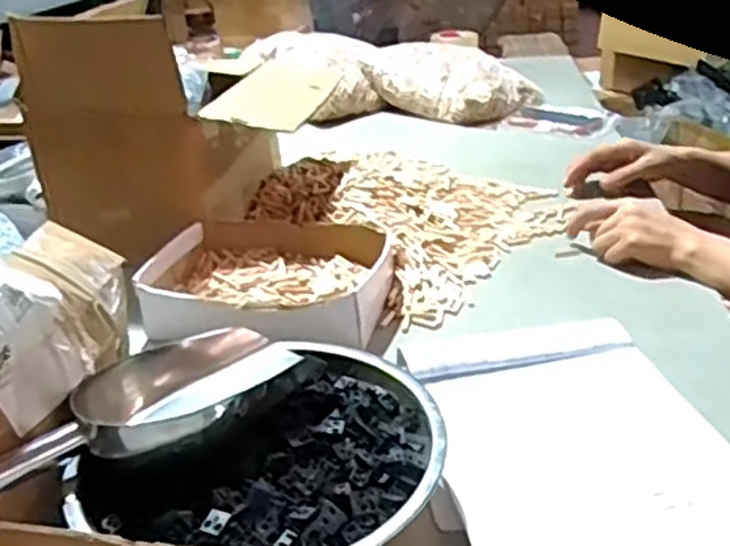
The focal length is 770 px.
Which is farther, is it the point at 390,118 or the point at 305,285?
the point at 390,118

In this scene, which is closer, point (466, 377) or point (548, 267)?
point (466, 377)

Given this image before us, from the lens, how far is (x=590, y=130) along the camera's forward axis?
1.281 m

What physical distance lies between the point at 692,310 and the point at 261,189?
543 mm

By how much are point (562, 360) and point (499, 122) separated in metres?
0.782

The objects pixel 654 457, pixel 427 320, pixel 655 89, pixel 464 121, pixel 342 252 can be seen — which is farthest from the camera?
pixel 655 89

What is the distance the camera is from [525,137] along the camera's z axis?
1.308m

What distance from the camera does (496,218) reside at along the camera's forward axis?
99.2cm

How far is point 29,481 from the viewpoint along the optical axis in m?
0.484

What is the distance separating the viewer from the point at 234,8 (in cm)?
163.8

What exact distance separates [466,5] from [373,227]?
171.7cm

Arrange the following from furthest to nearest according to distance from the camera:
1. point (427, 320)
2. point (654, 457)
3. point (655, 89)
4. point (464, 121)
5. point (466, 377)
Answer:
point (655, 89)
point (464, 121)
point (427, 320)
point (466, 377)
point (654, 457)

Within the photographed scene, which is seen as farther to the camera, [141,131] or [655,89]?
[655,89]

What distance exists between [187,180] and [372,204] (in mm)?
223

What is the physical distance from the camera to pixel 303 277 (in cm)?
82.1

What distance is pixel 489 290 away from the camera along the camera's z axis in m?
0.844

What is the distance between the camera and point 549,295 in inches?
32.83

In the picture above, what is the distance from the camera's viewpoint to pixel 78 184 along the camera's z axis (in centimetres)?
90.0

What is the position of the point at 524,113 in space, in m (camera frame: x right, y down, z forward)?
(0.293, -0.293, 1.423)

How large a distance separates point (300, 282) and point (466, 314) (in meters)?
0.177

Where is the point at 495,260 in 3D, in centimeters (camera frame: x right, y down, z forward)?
(15.1, -1.4, 89.6)

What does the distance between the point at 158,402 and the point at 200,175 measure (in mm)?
367

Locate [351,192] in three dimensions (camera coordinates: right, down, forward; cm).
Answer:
(-1.7, -9.9, 95.0)
